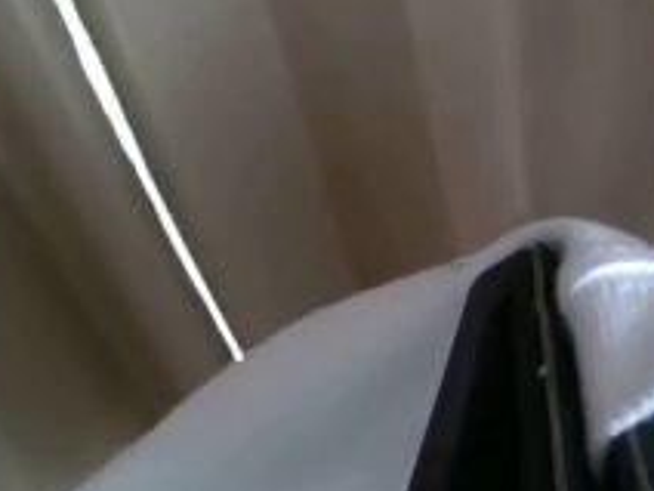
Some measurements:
Which sits closer to the camera, point (510, 118) or point (50, 393), in this frame? -> point (510, 118)
How far does the camera sit from point (387, 1)? Report lengths in inches. Leave out the unit. -> 27.1
point (467, 16) or point (421, 211) nearer to camera -> point (467, 16)
is point (414, 189) further away than 20 inches from cam -> yes
Tell me the distance between the camera and point (396, 223). Report lengths in inches. Leave out the unit. -> 33.4
